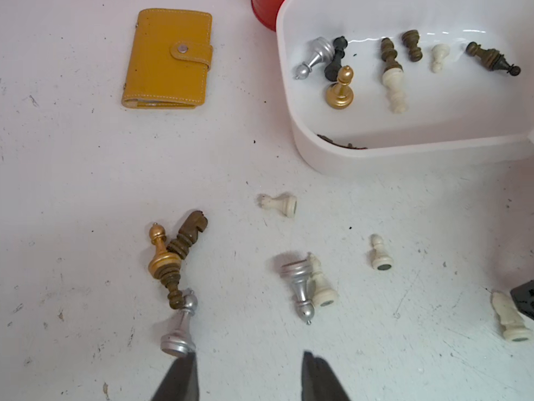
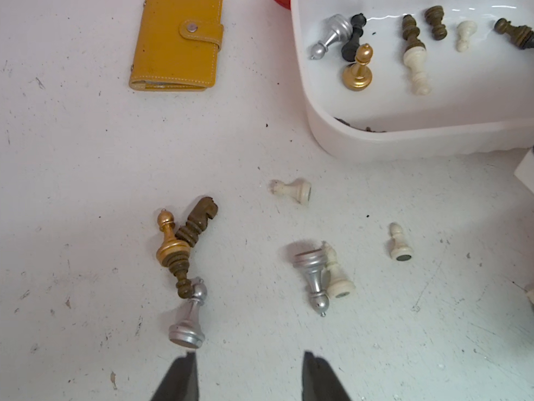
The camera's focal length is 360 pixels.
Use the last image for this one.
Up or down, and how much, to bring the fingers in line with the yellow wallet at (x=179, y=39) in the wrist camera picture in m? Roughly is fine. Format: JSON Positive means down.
{"down_m": -0.04}
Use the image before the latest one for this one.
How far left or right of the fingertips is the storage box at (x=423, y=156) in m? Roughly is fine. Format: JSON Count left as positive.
{"left_m": -0.13}
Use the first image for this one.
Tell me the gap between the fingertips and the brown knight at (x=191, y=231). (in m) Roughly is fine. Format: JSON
{"answer_m": 0.20}
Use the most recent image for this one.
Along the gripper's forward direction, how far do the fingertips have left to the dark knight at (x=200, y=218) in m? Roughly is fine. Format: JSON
{"answer_m": 0.17}
